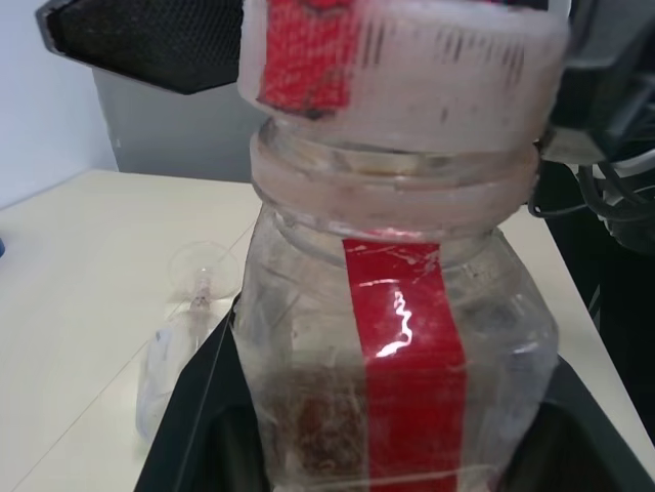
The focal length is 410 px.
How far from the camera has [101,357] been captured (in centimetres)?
34.4

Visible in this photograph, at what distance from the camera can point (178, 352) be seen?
29.6 cm

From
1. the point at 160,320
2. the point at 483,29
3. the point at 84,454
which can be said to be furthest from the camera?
the point at 160,320

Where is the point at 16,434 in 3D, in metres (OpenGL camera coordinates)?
(-0.219, -0.131, -0.282)

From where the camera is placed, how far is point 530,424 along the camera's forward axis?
0.207 ft

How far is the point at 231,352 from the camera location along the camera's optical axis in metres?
0.069

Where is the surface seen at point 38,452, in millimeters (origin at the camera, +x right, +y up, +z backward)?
(-196, -138, -270)

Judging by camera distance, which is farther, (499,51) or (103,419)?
(103,419)

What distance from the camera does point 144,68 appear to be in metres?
0.071

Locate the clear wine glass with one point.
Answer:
[193,291]

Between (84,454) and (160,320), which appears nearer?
(84,454)

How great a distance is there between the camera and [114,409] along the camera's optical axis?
0.300 m

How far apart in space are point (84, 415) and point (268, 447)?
0.303 meters

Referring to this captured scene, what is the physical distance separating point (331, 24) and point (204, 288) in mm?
379

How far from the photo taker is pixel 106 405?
0.303 meters

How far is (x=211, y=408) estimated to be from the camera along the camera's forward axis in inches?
2.35

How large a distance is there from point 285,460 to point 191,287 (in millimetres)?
379

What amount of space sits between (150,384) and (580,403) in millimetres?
270
